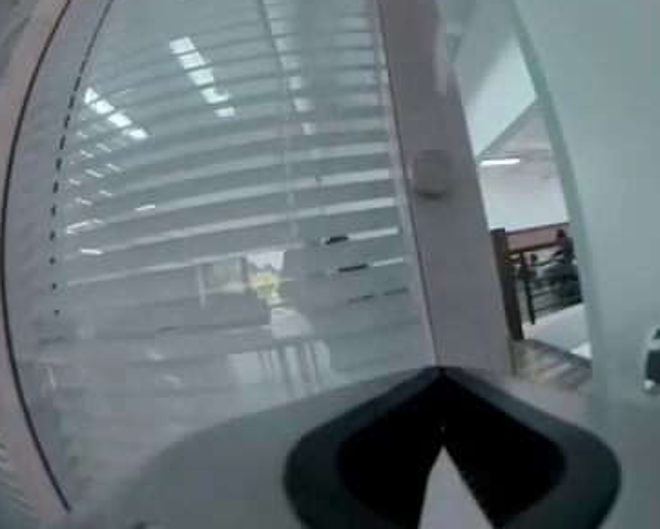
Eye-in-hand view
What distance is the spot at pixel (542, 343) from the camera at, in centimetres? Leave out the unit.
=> 181.4
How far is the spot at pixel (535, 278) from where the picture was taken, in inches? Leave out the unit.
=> 88.1
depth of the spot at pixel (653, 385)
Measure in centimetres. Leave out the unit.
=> 7.8
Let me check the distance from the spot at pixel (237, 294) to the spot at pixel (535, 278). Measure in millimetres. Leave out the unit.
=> 2920
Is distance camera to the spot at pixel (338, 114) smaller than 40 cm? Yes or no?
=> Yes
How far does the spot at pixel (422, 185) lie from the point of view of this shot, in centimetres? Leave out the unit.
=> 16.9
